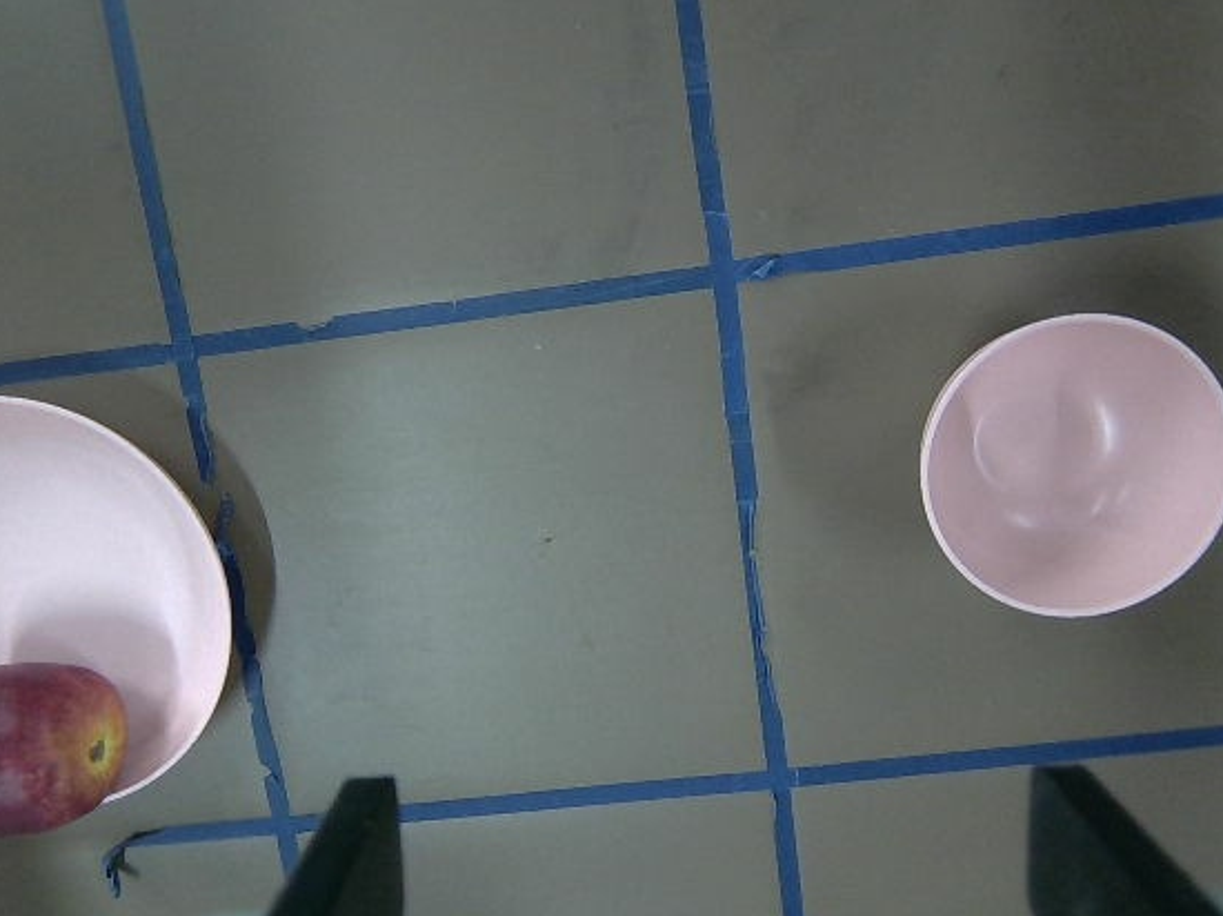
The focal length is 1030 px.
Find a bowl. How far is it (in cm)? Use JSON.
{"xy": [1079, 463], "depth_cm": 43.9}
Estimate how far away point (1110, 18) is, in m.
0.409
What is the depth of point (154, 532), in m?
0.470
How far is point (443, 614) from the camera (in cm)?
47.5
